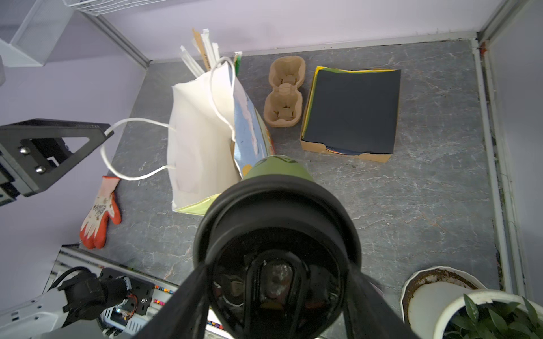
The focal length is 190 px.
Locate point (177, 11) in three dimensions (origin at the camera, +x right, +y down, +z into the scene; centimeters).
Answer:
(-31.6, -46.2, 62.0)

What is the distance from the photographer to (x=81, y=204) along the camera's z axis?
2.241 feet

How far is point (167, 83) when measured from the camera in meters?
0.75

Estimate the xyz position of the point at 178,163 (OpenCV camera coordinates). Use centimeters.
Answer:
(-15.7, 0.0, 31.1)

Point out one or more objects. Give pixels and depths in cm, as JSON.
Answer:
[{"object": "cardboard cup carrier", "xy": [284, 93], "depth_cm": 53.2}, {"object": "black lid", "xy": [276, 223], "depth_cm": 7.9}]

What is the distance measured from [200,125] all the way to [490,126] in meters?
0.64

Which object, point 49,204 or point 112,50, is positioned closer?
point 49,204

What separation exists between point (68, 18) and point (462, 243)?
3.465 feet

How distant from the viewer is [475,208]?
0.39m

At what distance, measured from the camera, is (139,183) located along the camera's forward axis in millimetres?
647

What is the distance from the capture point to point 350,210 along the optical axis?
450mm

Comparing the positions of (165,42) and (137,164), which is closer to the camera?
(137,164)

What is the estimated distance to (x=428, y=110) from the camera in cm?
46.9

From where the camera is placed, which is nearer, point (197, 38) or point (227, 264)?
point (227, 264)

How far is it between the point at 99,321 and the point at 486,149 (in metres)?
1.05

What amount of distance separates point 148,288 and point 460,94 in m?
0.93

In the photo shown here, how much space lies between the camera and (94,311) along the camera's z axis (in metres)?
0.44

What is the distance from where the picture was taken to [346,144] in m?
0.45
